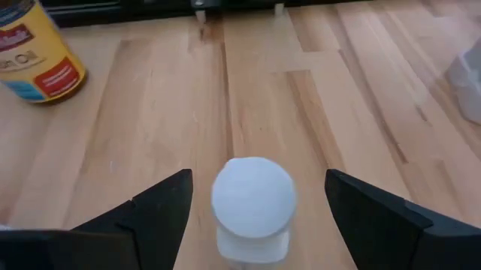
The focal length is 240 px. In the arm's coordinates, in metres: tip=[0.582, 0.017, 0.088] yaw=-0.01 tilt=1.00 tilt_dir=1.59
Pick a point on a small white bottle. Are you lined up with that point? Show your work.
Small white bottle: at (253, 203)
Going straight down, the gripper lands at: (261, 182)
Offset right in the image ≈ -0.004 m
Offset up in the image ≈ -0.011 m
Image right, in the arm's axes = (cos(yaw), sin(yaw)) = (cos(-0.01), sin(-0.01)) = (1.000, -0.010)
Image up, in the arm's axes = (-sin(yaw), cos(yaw)) = (0.010, 1.000)
Move = offset right · image right + offset up · image up = -0.004 · (1.000, -0.010) + (-0.011) · (0.010, 1.000) = (-0.004, -0.011) m
New position = tip + move = (0.582, 0.017) + (-0.004, -0.011) = (0.578, 0.006) m
Distance to move = √((-0.004)² + (-0.011)²) = 0.012 m
Lined up (within 0.02 m)? 0.012 < 0.02, so yes
